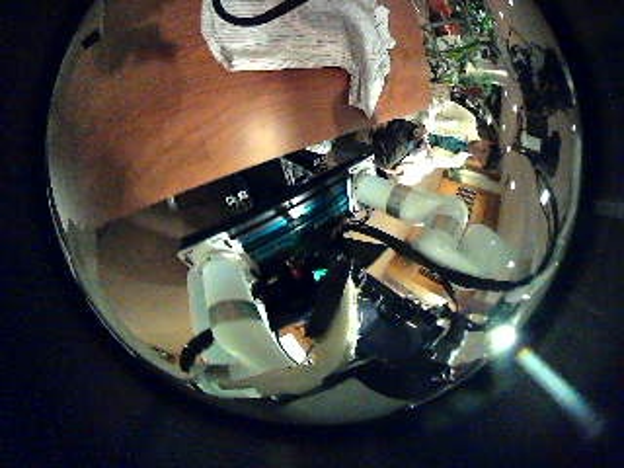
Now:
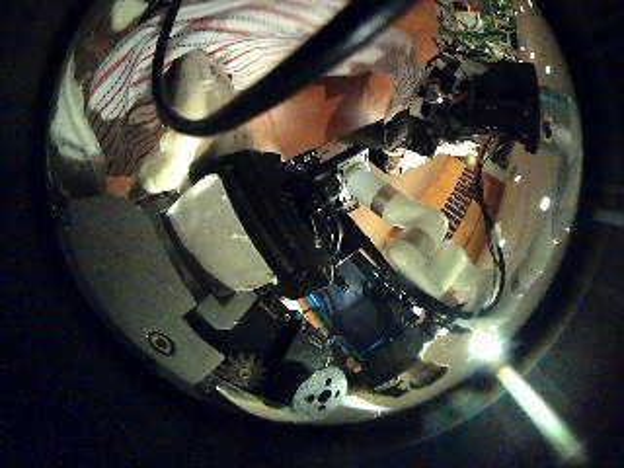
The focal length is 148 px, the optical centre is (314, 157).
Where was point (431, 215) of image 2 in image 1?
[449, 202]
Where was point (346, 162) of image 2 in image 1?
[355, 167]
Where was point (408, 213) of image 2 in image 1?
[426, 206]
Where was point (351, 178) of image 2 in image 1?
[362, 184]
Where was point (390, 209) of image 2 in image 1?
[407, 207]
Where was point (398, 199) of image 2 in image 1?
[413, 195]
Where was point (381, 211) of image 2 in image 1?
[398, 211]
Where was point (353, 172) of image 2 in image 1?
[363, 178]
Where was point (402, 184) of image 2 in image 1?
hidden
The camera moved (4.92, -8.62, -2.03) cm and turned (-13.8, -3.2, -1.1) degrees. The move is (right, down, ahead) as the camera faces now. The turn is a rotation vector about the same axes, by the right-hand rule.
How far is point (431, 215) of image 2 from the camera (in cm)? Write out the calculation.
In image 1: (449, 202)
Lens distortion: too large to triangulate
Estimated depth ≈ 26.4 cm
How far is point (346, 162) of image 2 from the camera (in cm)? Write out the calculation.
In image 1: (355, 167)
Lens distortion: small
With the camera's turn undone = (355, 167) rotated by (13.8, 3.2, 1.1) degrees = (365, 132)
Shift in y = 132 - 162 = -30 px
Pixels from centre = 132 - 157 = -25 px
Depth = (focal length · move down - pixels from centre · move ahead) / shift = (148 · (-8.62) - (-25) · (-2.03)) / (-30) = (-1275.76 - 50.75) / (-30) = -1326.51 / (-30) = 44.2 cm
